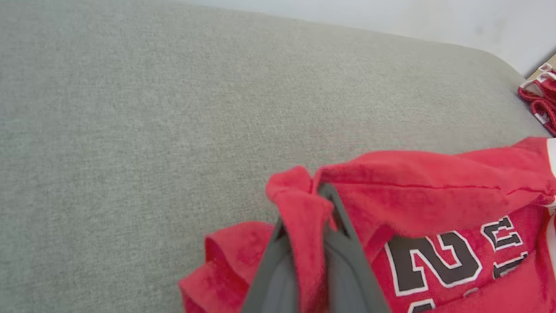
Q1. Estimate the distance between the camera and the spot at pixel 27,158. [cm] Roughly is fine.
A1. 17 centimeters.

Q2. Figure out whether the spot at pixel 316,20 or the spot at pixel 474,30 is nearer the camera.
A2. The spot at pixel 316,20.

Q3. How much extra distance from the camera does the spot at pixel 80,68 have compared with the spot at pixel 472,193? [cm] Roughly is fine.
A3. 7 centimeters.

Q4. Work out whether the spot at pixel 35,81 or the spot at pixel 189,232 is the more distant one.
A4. The spot at pixel 35,81.

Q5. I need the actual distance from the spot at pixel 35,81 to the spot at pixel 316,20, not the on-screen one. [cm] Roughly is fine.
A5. 60 centimeters.

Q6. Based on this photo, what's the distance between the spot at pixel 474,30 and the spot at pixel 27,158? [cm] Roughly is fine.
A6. 108 centimeters.

